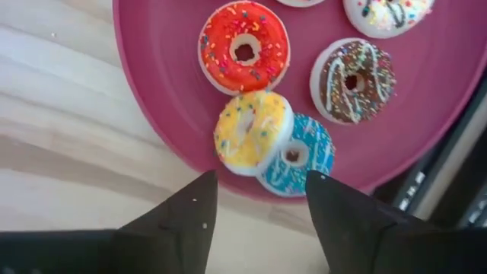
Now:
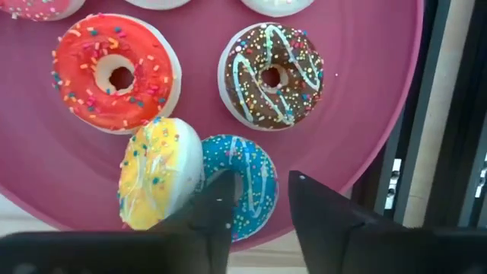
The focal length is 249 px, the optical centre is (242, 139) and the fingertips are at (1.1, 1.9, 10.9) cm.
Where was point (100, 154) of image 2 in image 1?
[204, 102]
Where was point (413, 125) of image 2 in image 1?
[443, 151]
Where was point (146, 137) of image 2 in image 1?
[257, 101]
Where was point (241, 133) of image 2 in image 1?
[315, 117]
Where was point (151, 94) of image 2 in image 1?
[268, 72]
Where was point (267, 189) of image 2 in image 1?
[327, 162]
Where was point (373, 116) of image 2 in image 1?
[417, 134]
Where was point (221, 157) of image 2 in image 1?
[298, 131]
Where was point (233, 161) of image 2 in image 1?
[307, 136]
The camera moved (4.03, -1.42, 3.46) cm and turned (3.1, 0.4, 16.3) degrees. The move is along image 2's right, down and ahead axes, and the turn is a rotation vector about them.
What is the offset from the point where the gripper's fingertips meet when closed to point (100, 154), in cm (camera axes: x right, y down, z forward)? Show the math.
Match in image 1: (204, 102)
Lens distortion: small
Corrected for the turn = (204, 102) rotated by (-3.1, -0.4, -16.3) degrees = (196, 128)
Shift in x = 196 - 100 = 96 px
Pixels from centre = 196 - 242 = -46 px
Depth = (focal length * move right - pixels from centre * move ahead) / shift = (249 * 4.03 - (-46) * 3.46) / 96 = (1003.47 - (-159.16)) / 96 = 1162.63 / 96 = 12.1 cm
Right of the camera = (x - centre x) * depth / focal length = (100 - 242) * 12.1 / 249 = -6.9 cm
Down from the camera = (y - centre y) * depth / focal length = (154 - 139) * 12.1 / 249 = 0.7 cm
Offset = (right, down, depth) - fingertips = (-6.9, 0.7, 12.1) - (1.1, 1.9, 10.9) = (-8.0, -1.2, 1.2) cm
Would the fingertips close on that exact spot? no
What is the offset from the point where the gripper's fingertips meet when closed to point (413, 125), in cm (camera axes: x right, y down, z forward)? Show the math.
Match in image 1: (443, 151)
Lens distortion: small
Corrected for the turn = (443, 151) rotated by (-3.1, -0.4, -16.3) degrees = (437, 108)
Shift in x = 437 - 413 = 24 px
Pixels from centre = 437 - 242 = 195 px
Depth = (focal length * move right - pixels from centre * move ahead) / shift = (249 * 4.03 - 195 * 3.46) / 24 = (1003.47 - 674.7) / 24 = 328.77 / 24 = 13.7 cm
Right of the camera = (x - centre x) * depth / focal length = (413 - 242) * 13.7 / 249 = 9.4 cm
Down from the camera = (y - centre y) * depth / focal length = (125 - 139) * 13.7 / 249 = -0.8 cm
Offset = (right, down, depth) - fingertips = (9.4, -0.8, 13.7) - (1.1, 1.9, 10.9) = (8.3, -2.7, 2.8) cm
Would the fingertips close on that exact spot? no
